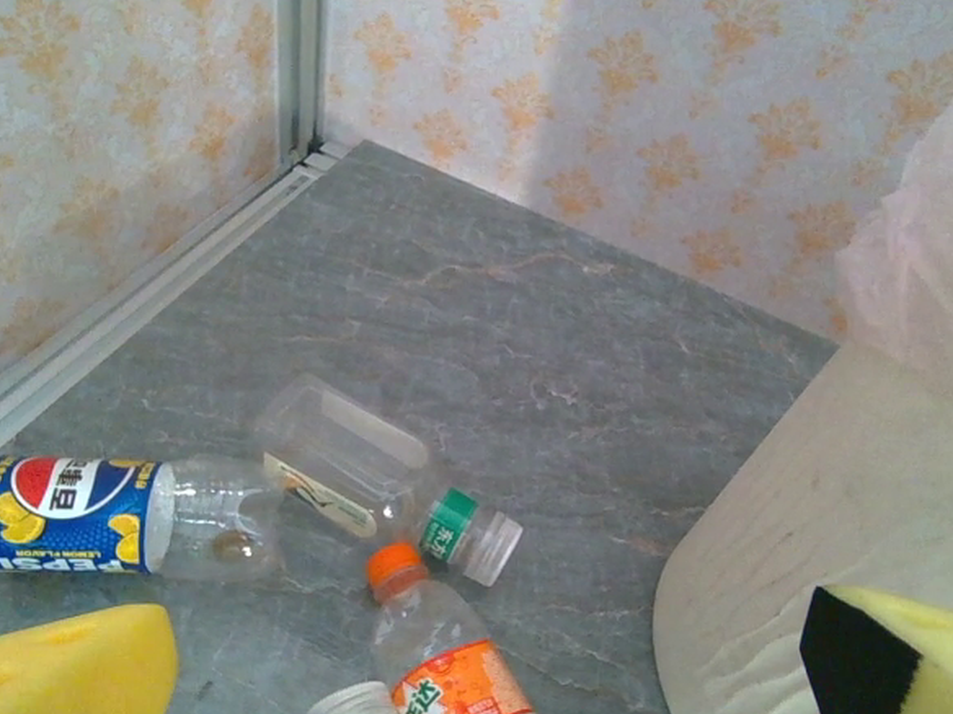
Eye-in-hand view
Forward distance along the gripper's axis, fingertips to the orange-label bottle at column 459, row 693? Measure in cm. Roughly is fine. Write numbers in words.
Thirteen centimetres
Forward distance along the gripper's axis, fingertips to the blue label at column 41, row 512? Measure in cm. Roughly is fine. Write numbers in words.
Seventeen centimetres
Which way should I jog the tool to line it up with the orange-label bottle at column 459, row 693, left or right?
Left
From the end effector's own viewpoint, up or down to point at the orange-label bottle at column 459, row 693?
Down
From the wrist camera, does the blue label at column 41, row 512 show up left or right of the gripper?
Left
